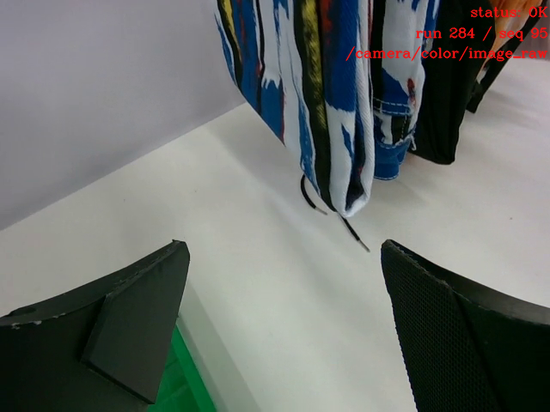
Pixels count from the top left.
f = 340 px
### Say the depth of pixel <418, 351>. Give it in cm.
10.7

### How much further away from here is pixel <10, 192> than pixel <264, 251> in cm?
11.8

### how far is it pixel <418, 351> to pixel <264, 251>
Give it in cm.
33.8

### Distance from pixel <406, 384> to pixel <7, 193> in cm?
65.0

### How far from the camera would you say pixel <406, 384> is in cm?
31.2

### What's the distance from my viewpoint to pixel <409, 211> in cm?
43.9

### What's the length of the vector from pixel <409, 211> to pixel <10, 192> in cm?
63.3

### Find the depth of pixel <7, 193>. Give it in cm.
55.3

